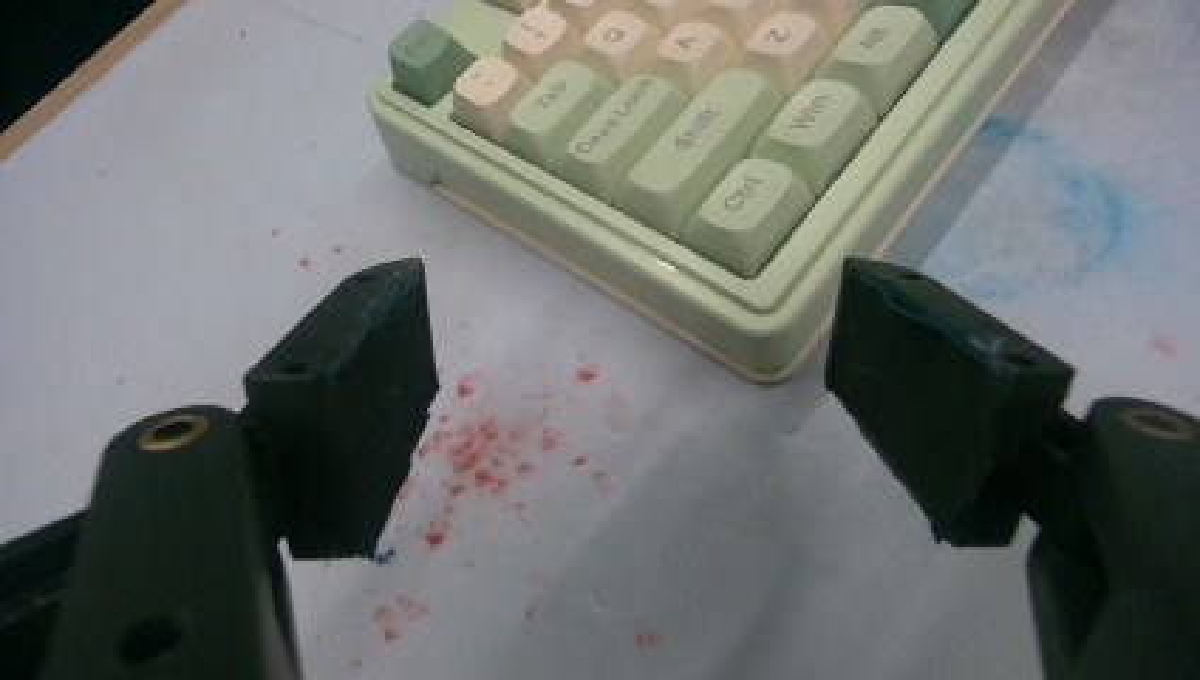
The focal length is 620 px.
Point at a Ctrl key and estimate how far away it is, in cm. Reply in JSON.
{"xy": [757, 205], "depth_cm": 11.9}
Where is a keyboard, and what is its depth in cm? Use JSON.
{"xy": [706, 145], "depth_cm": 12.8}
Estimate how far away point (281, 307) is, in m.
0.191
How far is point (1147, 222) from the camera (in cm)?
12.3
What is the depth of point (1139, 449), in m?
0.066
